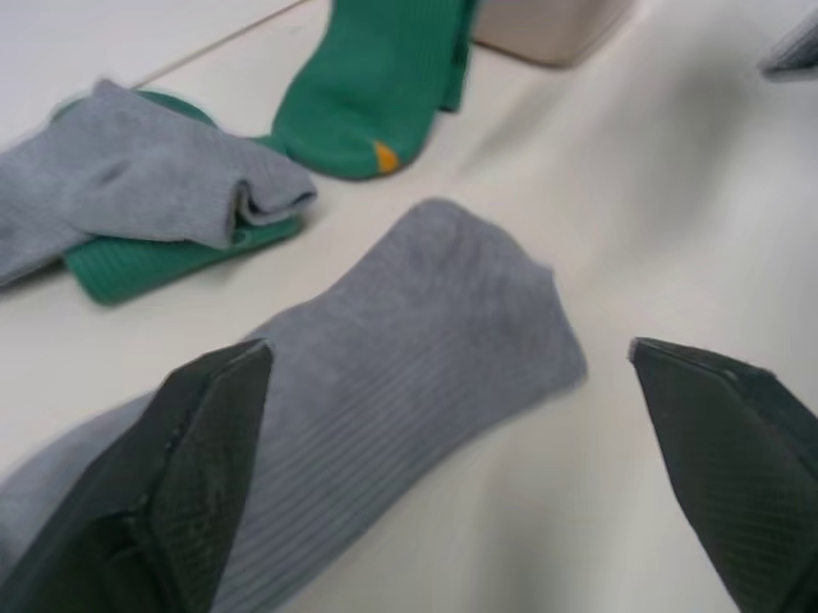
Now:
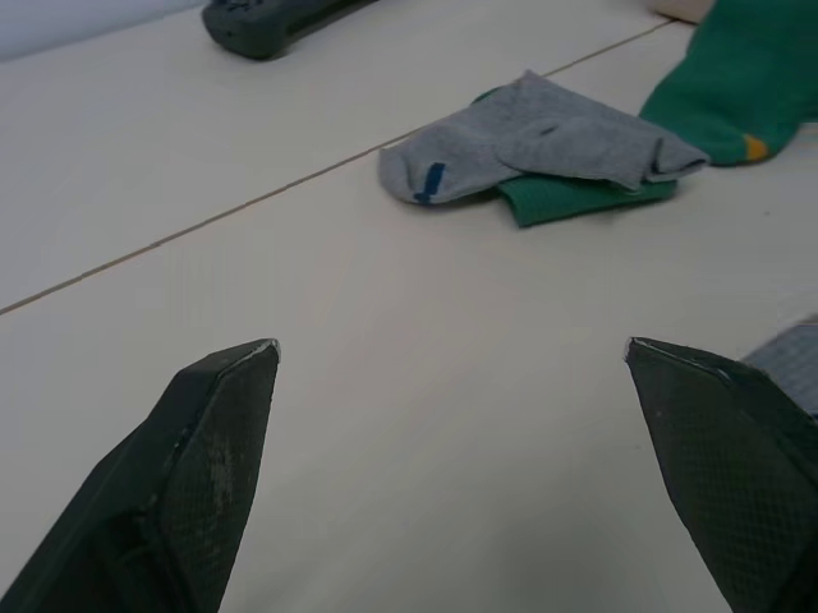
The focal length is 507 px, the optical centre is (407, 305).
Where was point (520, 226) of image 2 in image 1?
[104, 304]
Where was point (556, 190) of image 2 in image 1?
[136, 257]
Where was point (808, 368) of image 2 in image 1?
[408, 460]
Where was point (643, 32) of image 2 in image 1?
[294, 3]
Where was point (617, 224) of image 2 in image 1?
[230, 281]
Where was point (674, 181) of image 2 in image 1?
[290, 218]
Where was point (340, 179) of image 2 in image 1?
out of view
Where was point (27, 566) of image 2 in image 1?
on the gripper
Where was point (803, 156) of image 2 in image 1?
[439, 158]
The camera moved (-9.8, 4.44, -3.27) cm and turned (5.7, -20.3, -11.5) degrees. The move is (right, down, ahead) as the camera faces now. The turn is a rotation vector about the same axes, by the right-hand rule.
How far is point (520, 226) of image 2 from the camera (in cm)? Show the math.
In image 1: (104, 304)
Lens distortion: small
Without the rotation = (104, 304) rotated by (-5.7, 20.3, 11.5) degrees = (312, 315)
Parallax in x = 312 − 520 = -208 px
Pixels from centre = 312 − 407 = -95 px
Depth = (focal length × move right − pixels from centre × move ahead) ÷ parallax = (507 × (-9.8) − (-95) × (-3.27)) ÷ (-208) = (-4968.6 − 310.65) ÷ (-208) = -5279.25 ÷ (-208) = 25.4 cm
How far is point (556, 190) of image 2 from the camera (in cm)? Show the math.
In image 1: (136, 257)
Lens distortion: small
Without the rotation = (136, 257) rotated by (-5.7, 20.3, 11.5) degrees = (346, 280)
Parallax in x = 346 − 556 = -210 px
Pixels from centre = 346 − 407 = -61 px
Depth = (focal length × move right − pixels from centre × move ahead) ÷ parallax = (507 × (-9.8) − (-61) × (-3.27)) ÷ (-210) = (-4968.6 − 199.47) ÷ (-210) = -5168.07 ÷ (-210) = 24.6 cm
